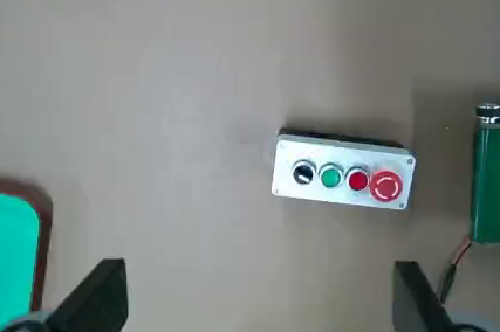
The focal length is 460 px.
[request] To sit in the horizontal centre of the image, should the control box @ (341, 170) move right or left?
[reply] Left.
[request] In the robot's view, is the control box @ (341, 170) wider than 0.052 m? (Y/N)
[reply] Y.
